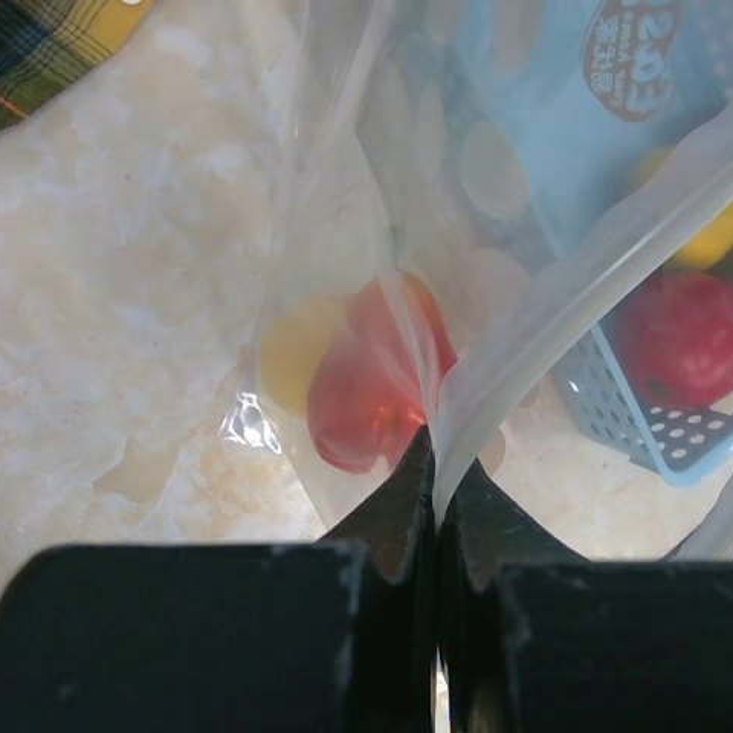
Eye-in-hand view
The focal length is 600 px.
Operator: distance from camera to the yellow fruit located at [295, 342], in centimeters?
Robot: 31.2 centimeters.
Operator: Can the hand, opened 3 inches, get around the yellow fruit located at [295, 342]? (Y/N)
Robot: Y.
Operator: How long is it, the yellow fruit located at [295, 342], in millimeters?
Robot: 59 millimeters.
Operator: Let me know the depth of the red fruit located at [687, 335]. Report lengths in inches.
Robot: 13.0 inches.
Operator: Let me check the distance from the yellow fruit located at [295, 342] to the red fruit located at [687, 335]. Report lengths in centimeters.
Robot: 21.5 centimeters.
